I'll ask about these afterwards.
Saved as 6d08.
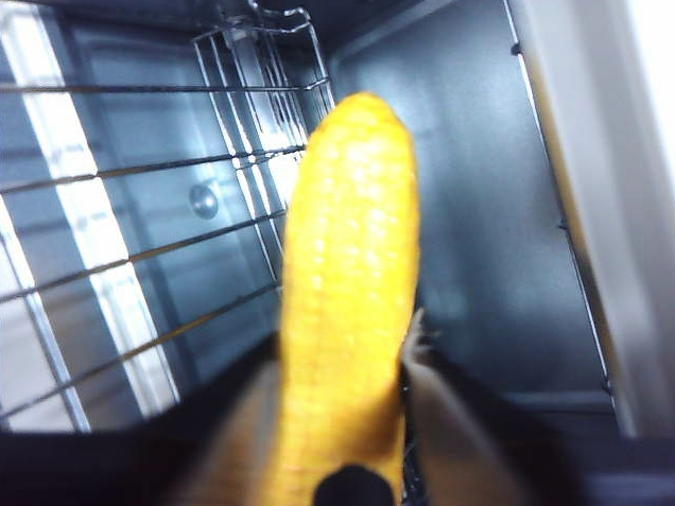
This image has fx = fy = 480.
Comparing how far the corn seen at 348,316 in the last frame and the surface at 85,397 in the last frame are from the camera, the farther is the surface at 85,397 in the last frame.
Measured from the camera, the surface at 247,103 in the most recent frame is 256mm away.
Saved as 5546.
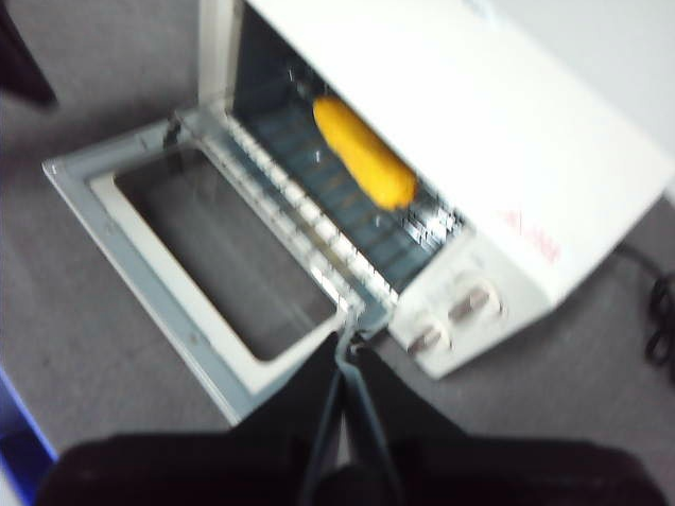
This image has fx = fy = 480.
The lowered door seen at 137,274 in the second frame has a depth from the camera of 396mm.
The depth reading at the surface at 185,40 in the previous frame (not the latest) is 224mm.
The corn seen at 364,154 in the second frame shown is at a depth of 422mm.
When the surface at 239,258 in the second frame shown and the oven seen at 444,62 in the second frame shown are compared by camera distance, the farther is the surface at 239,258 in the second frame shown.
